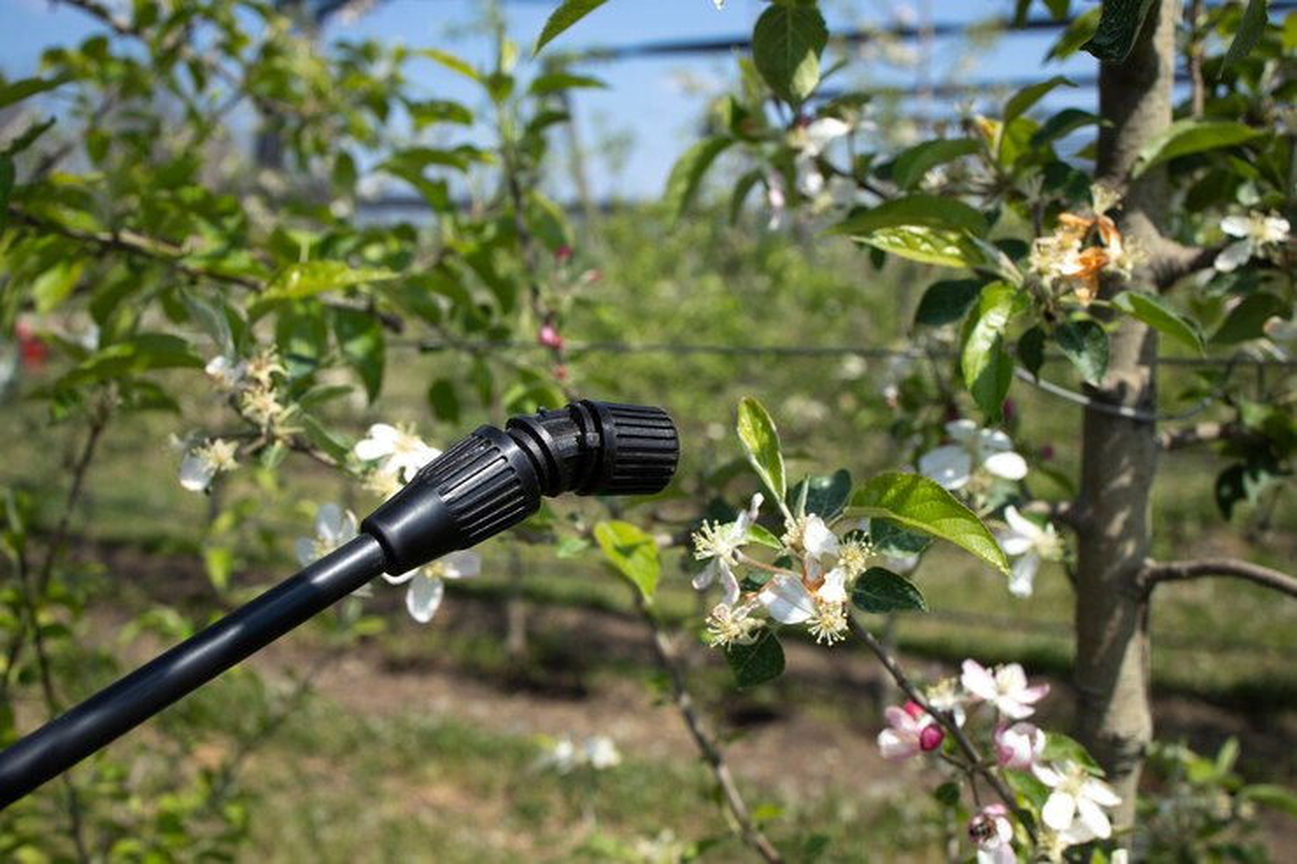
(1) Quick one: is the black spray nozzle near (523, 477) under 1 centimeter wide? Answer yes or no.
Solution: no
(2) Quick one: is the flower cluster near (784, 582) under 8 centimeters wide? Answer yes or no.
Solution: yes
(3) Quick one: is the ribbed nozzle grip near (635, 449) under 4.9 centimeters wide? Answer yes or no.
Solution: yes
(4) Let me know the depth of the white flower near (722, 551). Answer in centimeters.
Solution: about 56.2 centimeters
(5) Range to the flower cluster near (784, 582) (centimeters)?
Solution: about 56.0 centimeters
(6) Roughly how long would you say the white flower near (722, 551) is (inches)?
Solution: about 1.4 inches
